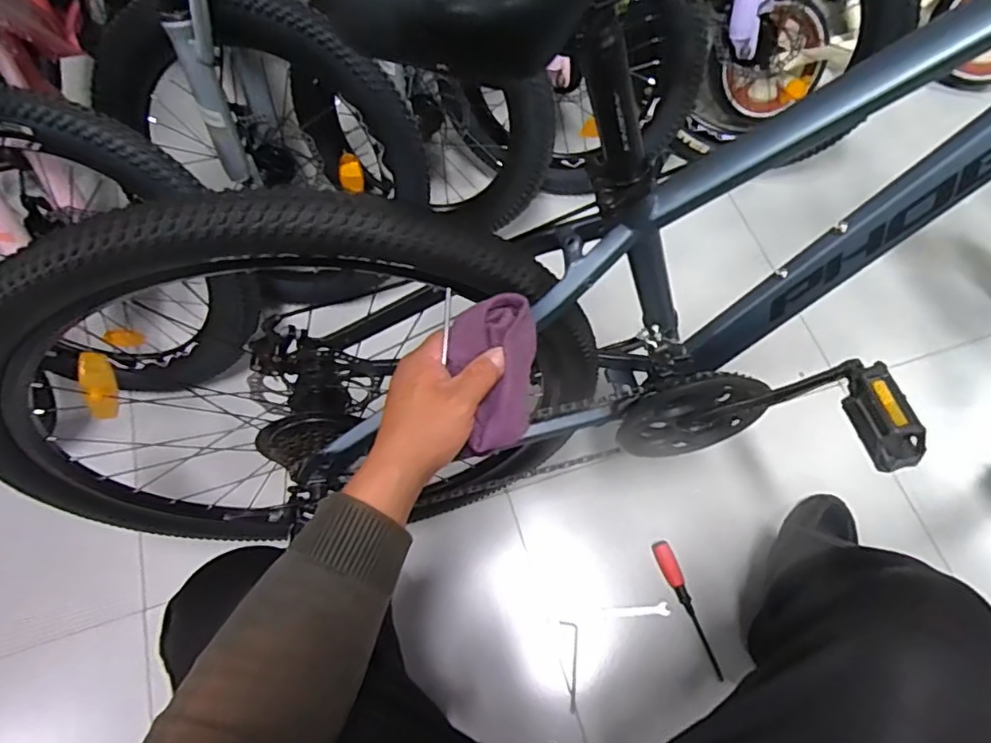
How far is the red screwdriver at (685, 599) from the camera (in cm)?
84.9
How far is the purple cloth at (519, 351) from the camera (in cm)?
45.3
